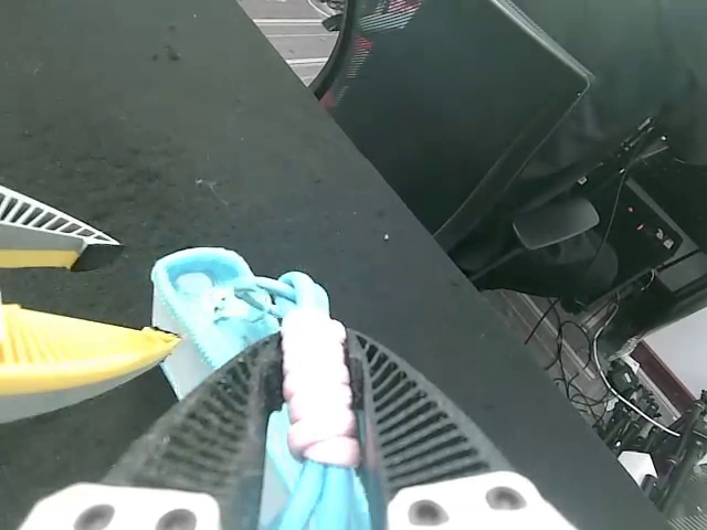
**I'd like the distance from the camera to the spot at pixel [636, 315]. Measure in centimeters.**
157.9 centimeters

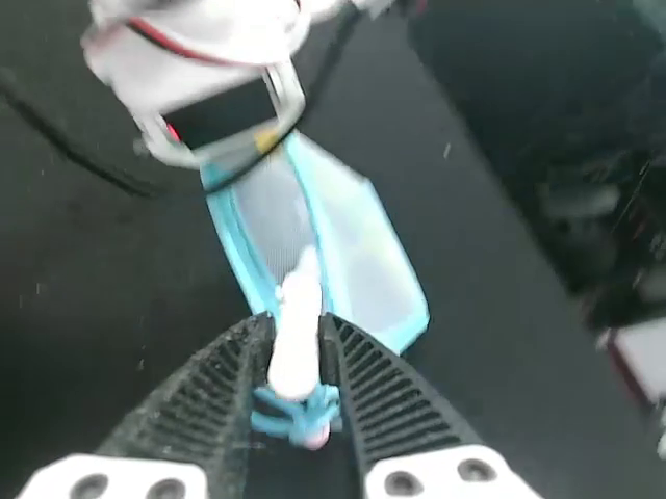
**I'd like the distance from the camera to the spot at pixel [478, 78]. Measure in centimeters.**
69.7 centimeters

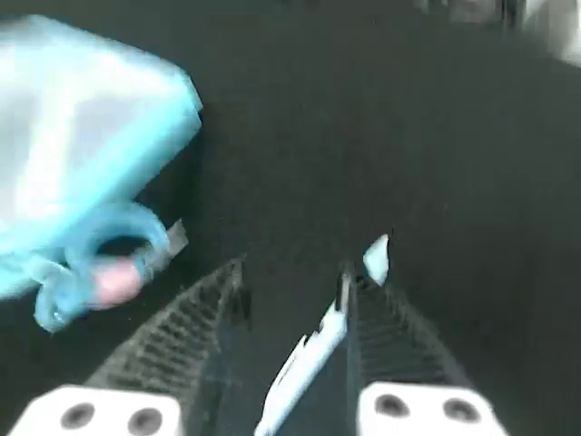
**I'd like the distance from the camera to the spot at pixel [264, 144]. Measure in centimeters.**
28.9 centimeters

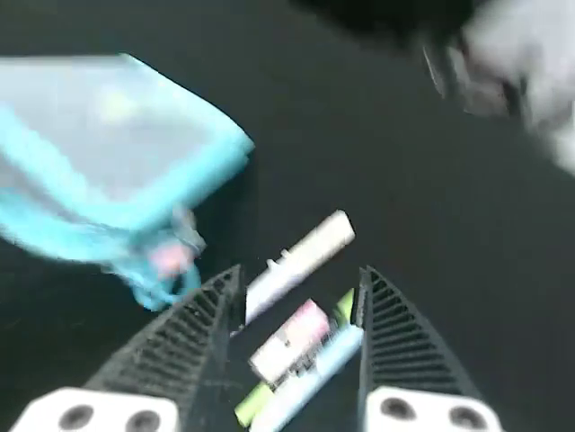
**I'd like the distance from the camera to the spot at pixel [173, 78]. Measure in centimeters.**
34.4 centimeters

